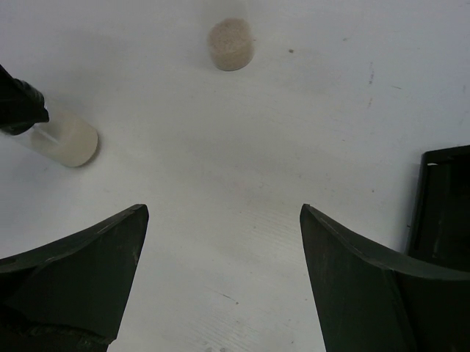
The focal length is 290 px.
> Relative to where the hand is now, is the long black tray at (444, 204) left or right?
Right
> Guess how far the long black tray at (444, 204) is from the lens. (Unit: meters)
0.265m
